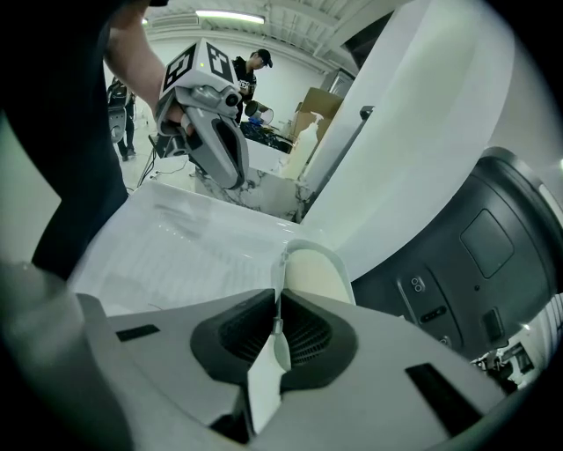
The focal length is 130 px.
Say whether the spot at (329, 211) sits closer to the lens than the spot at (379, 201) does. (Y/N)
N

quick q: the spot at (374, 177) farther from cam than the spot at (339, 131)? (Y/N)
N

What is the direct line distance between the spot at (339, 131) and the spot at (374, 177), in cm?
Just about 94.3 centimetres.

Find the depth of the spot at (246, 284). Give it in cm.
That's 24.0 centimetres.

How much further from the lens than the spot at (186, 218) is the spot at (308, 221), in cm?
By about 23.3 centimetres.

